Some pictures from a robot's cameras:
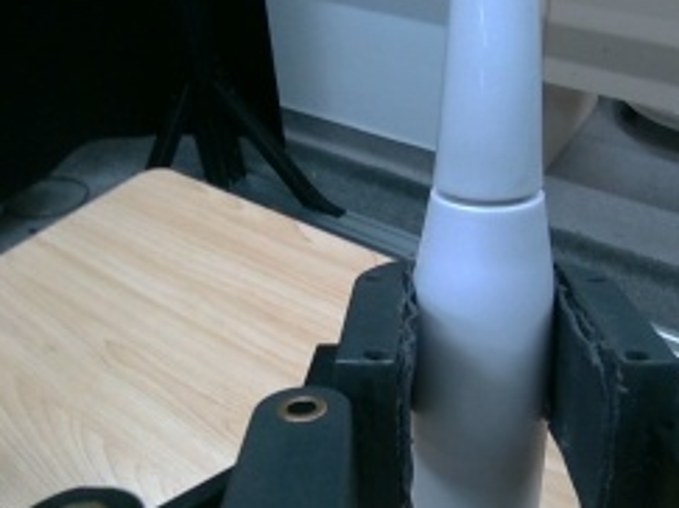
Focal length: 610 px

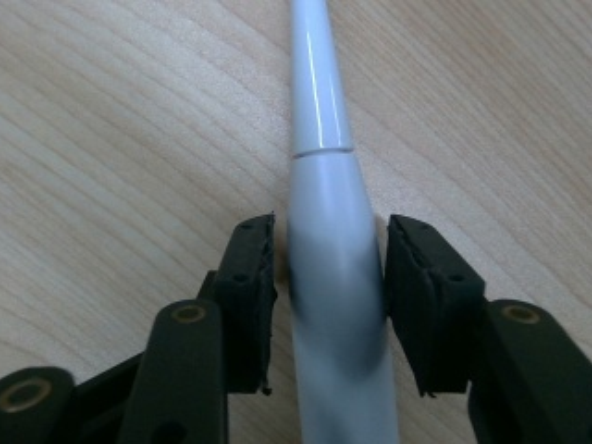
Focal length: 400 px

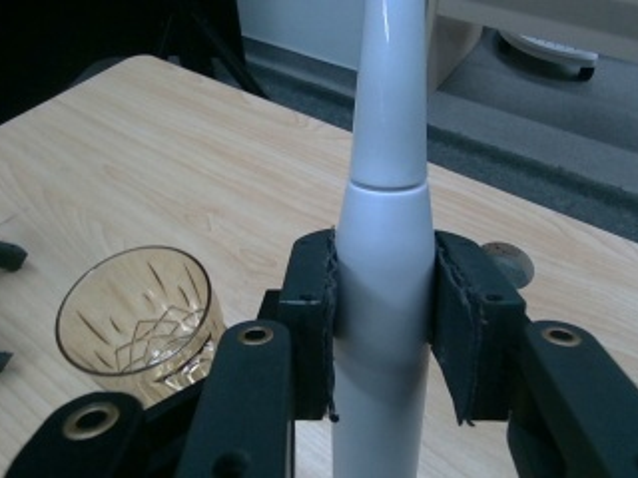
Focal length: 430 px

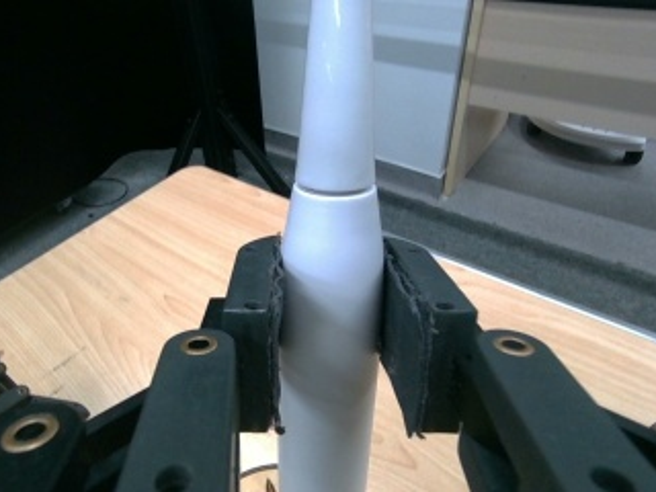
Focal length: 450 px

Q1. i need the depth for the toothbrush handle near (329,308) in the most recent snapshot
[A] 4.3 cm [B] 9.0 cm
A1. B

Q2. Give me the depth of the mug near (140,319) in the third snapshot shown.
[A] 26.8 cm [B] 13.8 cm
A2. A

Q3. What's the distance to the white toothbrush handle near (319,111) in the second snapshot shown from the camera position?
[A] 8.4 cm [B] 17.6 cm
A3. A

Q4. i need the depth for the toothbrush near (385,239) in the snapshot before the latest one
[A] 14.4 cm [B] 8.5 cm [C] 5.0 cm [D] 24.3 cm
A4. B

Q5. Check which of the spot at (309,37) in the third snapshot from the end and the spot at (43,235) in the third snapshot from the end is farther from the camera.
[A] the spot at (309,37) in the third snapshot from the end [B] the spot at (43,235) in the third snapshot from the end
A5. B

